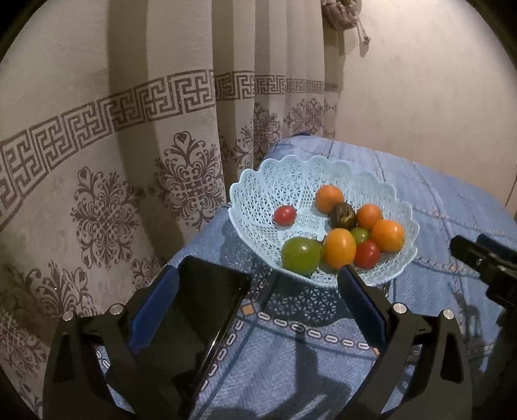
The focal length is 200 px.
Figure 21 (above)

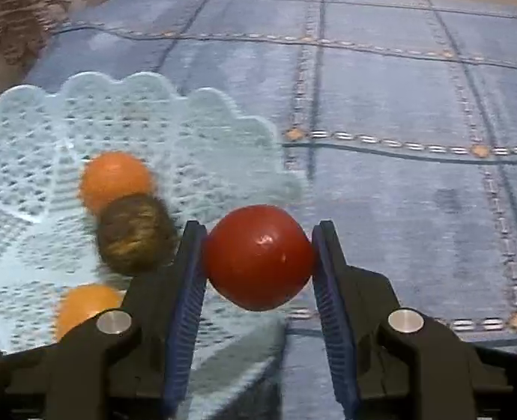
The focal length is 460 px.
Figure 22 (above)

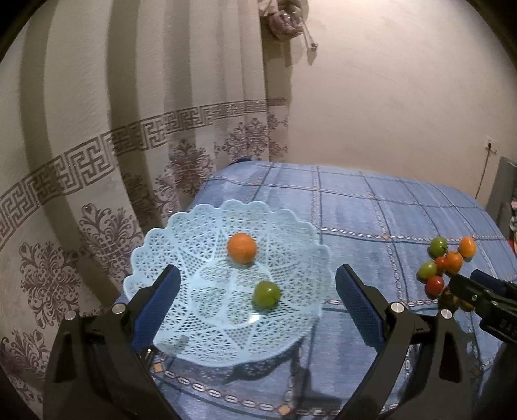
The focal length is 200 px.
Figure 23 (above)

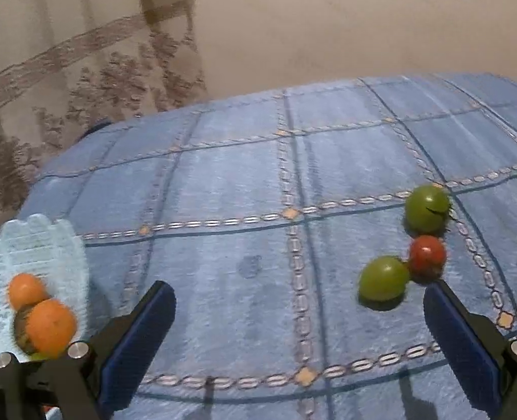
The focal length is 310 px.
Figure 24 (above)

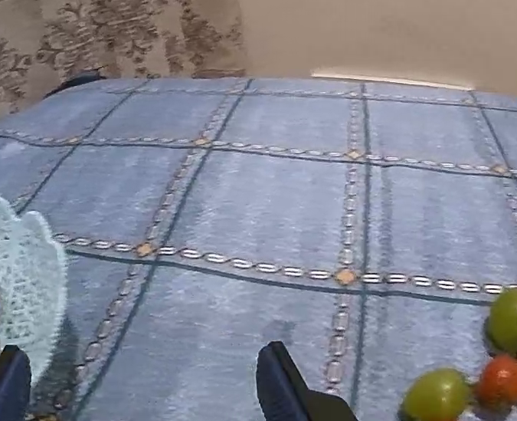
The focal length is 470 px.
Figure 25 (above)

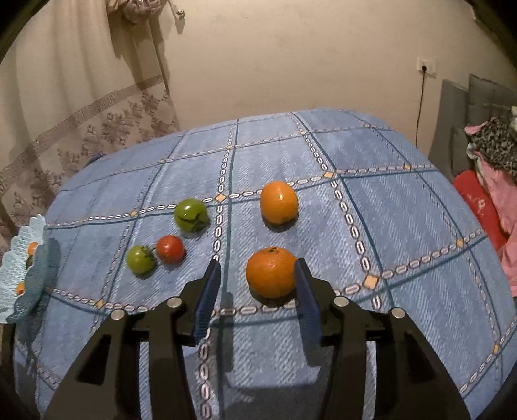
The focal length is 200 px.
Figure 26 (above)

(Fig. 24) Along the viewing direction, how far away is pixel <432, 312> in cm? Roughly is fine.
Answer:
10
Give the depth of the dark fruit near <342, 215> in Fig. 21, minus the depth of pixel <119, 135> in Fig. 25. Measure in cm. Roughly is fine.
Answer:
-19
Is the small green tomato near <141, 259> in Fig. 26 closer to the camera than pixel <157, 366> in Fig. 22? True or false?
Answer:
False.
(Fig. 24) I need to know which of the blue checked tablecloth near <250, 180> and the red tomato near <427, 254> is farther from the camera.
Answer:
blue checked tablecloth
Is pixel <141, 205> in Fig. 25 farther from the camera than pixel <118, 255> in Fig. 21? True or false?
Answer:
True.
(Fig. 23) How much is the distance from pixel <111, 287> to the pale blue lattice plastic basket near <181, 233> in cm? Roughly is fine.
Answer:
16
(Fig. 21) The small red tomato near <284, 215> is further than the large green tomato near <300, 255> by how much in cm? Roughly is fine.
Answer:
8
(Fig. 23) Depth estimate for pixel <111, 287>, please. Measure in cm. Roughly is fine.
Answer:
24
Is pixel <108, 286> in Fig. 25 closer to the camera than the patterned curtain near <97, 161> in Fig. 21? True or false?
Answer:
False.
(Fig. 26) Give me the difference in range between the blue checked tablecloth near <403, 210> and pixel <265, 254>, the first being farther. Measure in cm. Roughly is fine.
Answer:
4
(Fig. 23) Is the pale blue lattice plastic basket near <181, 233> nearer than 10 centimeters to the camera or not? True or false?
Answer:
False.
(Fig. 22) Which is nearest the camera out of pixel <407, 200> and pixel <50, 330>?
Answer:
pixel <50, 330>
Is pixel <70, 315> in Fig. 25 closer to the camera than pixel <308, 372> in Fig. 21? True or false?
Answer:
False.
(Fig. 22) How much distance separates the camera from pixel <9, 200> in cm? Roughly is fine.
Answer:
24
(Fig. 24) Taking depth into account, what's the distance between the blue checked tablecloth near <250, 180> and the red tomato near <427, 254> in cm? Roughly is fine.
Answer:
17
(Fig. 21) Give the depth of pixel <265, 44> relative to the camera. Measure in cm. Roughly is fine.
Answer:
33
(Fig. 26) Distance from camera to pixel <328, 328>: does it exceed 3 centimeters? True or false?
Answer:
True.
